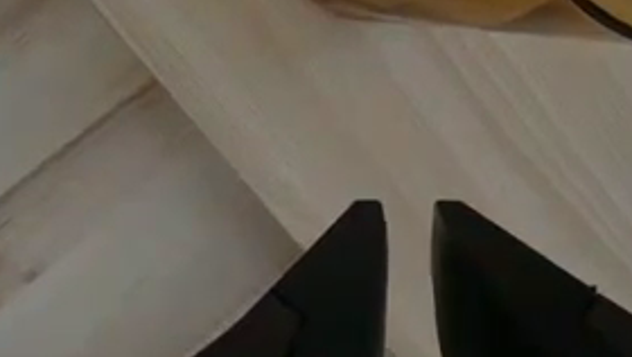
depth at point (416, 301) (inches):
12.7
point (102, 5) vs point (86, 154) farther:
point (86, 154)
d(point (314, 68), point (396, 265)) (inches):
3.6
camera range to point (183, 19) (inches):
10.6
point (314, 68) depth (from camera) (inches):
11.4
